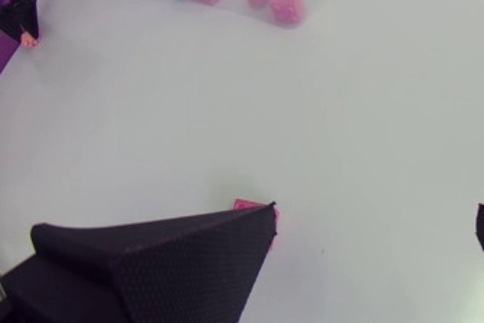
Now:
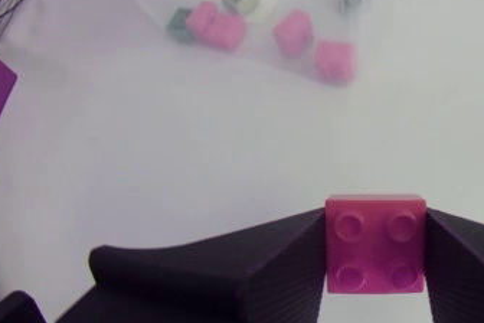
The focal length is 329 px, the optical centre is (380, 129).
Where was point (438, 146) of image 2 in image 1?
[362, 75]
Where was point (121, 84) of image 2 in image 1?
[124, 30]
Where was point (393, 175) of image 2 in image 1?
[320, 92]
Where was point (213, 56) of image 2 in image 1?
[200, 11]
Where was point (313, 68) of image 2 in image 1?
[271, 15]
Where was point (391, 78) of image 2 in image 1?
[333, 27]
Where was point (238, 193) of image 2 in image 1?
[196, 102]
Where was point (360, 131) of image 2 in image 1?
[300, 61]
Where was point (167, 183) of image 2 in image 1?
[144, 96]
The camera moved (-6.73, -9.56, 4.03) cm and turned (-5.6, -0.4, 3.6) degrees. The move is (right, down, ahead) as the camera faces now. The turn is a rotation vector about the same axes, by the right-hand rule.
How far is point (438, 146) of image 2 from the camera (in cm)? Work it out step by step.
Same point in image 1: (362, 75)
Lens distortion: small
With the camera's turn undone = (362, 75) rotated by (5.6, 0.4, -3.6) degrees = (360, 43)
Parallax in y = 43 - 146 = -103 px
Pixels from centre = 43 - 129 = -86 px
Depth = (focal length * move down - pixels from centre * move ahead) / parallax = (329 * (-9.56) - (-86) * 4.03) / (-103) = (-3145.24 - (-346.58)) / (-103) = -2798.66 / (-103) = 27.2 cm
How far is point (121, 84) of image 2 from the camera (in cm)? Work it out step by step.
Same point in image 1: (124, 30)
Lens distortion: too large to triangulate
Depth by eye ≈ 28.7 cm
